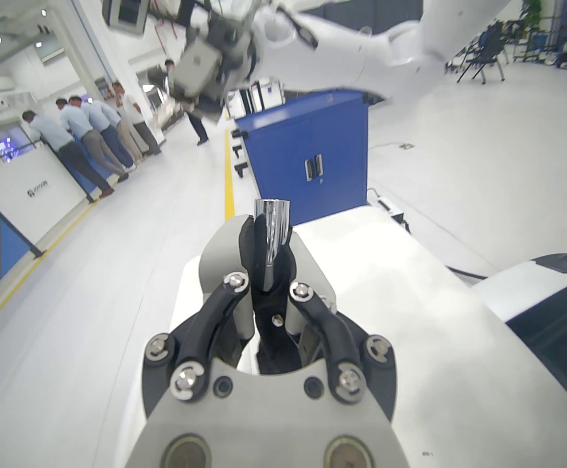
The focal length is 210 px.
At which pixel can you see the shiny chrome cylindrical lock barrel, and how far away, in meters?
[274, 217], 0.112 meters

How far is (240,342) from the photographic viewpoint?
9.3 centimetres

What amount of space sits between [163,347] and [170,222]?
7.834 feet

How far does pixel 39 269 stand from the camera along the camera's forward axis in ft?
7.111

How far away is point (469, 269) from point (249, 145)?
1289 millimetres

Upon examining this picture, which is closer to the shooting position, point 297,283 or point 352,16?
point 297,283

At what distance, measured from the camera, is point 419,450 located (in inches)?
8.98

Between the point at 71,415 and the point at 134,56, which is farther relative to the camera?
the point at 134,56

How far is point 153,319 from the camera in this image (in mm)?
1286

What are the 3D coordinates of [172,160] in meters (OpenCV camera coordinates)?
(-1.994, -1.563, 4.239)

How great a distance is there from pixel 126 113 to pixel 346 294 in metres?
6.081

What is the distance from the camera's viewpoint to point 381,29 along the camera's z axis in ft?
10.182

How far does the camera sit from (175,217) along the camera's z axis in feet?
7.435

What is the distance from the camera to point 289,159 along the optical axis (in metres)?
1.061

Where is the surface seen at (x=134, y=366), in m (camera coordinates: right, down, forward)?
(-0.722, 0.677, 1.072)

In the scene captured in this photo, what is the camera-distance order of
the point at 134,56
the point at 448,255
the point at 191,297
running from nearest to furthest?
the point at 191,297 < the point at 448,255 < the point at 134,56

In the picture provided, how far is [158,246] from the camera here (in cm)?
191.7

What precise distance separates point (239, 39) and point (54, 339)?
2054mm
